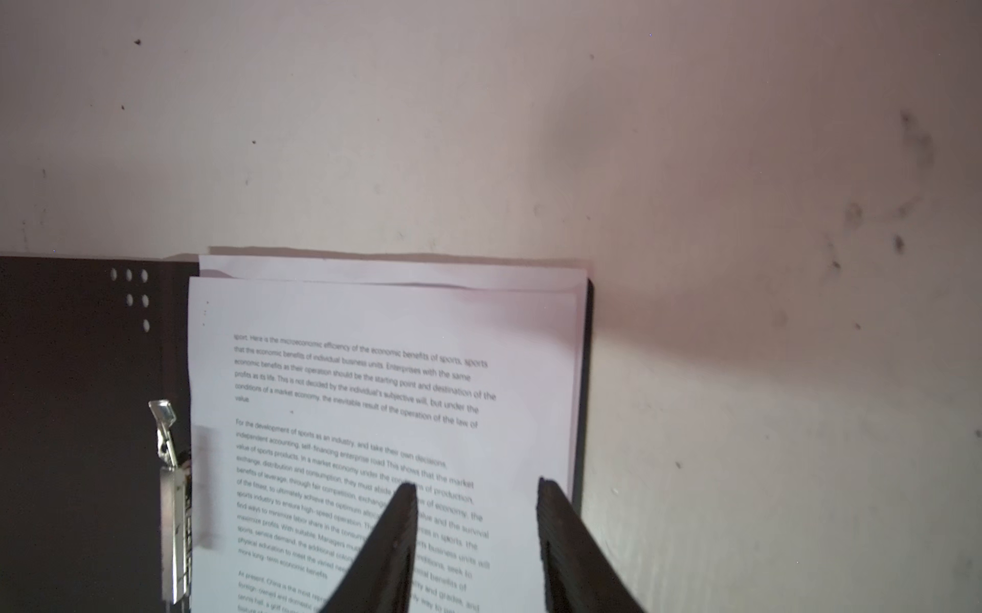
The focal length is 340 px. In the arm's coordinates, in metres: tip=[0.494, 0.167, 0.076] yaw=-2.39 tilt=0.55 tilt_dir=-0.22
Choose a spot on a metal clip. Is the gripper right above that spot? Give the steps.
Metal clip: pixel (175, 510)
Spot straight below the gripper: (511, 425)
Error right in the image ≈ -0.214 m
Error up in the image ≈ -0.074 m
Image right, in the arm's axes = (cos(yaw), sin(yaw)) = (cos(-2.39), sin(-2.39)) = (-0.731, -0.683)
Image up, in the arm's axes = (-sin(yaw), cos(yaw)) = (0.683, -0.731)
Move = error right × image right + error up × image up = -0.214 × (-0.731, -0.683) + (-0.074) × (0.683, -0.731) = (0.106, 0.200) m
Target = tip + move = (0.494, 0.167) + (0.106, 0.200) = (0.600, 0.367) m
Length of the move = √(0.106² + 0.200²) = 0.226 m
Lined up (within 0.02 m)? 0.226 ≥ 0.02, so no
